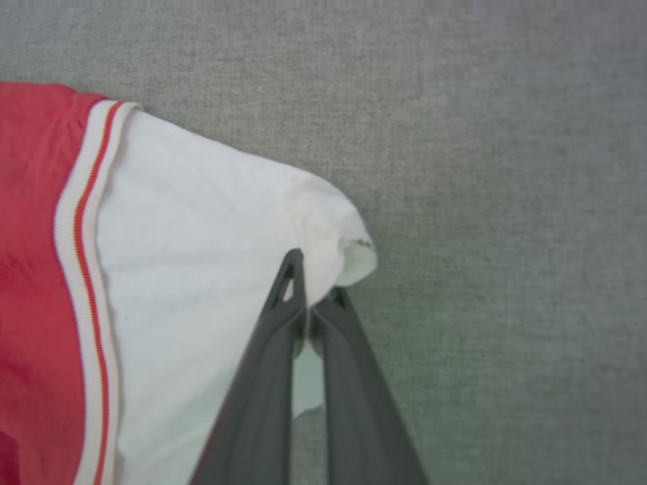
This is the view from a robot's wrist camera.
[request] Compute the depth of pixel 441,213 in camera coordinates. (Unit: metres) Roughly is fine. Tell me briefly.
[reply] From the viewpoint of this photo, pixel 441,213 is 0.11 metres away.
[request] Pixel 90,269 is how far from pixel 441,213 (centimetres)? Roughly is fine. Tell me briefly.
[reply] The vector from pixel 441,213 to pixel 90,269 has a length of 13 centimetres.
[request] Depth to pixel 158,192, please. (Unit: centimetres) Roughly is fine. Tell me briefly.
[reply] The estimated depth of pixel 158,192 from the camera is 12 centimetres.
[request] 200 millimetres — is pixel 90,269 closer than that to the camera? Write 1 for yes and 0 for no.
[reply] 1
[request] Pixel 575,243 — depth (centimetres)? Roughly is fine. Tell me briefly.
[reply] From the lens, pixel 575,243 is about 11 centimetres away.
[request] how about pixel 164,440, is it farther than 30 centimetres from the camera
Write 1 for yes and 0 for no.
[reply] 0
